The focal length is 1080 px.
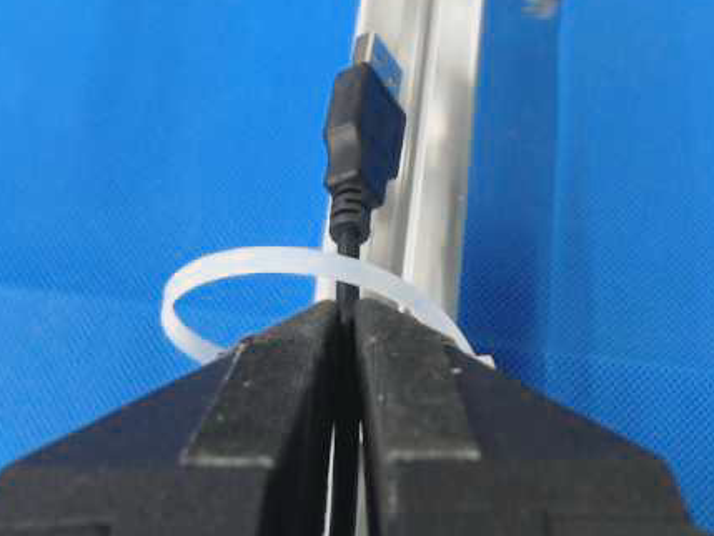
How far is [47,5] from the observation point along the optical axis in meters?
0.293

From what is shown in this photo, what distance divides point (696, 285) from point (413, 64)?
83 mm

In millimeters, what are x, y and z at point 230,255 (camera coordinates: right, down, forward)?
(-19, -2, 166)

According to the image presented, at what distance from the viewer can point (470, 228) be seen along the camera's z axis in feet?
0.851

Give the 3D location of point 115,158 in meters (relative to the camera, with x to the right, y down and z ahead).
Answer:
(-0.060, -0.027, 0.270)

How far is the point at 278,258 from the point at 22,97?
13.9 cm

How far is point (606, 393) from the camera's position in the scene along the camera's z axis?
0.239 meters

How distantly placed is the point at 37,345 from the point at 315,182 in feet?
0.250

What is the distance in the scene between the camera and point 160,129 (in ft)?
0.898

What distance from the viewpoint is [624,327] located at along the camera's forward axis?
247mm

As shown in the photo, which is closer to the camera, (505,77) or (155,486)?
(155,486)

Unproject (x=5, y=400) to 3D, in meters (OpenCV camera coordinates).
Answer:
(-0.078, 0.029, 0.239)

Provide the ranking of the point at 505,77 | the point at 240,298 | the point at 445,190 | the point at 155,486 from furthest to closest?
the point at 505,77
the point at 240,298
the point at 445,190
the point at 155,486

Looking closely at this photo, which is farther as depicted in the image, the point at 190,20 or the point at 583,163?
the point at 190,20

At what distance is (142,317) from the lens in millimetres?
249

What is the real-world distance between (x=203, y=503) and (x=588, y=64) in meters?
0.227

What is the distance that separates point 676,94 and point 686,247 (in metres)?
0.045

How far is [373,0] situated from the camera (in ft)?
0.841

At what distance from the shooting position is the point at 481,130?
0.898 ft

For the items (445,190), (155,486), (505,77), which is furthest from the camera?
(505,77)

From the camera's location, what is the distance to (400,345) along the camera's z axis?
0.129m

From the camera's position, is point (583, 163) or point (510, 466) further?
point (583, 163)

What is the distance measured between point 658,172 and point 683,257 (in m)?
0.024
